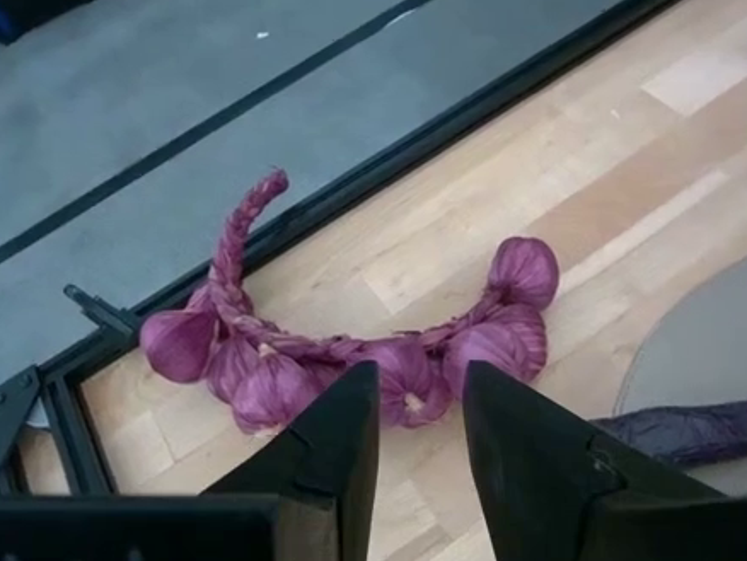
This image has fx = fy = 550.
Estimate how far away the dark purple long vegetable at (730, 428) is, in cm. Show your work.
Actual size: about 3.1 cm
Opposite edges: (728, 403), (734, 458)
Apparent size = sqrt((734 - 728)^2 + (458 - 403)^2) = 55 px
Depth = focal length * actual size / apparent size = 550 * 3.1 / 55 = 31.0 cm
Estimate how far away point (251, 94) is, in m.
1.97
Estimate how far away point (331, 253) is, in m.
0.44
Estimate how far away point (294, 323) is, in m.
0.41
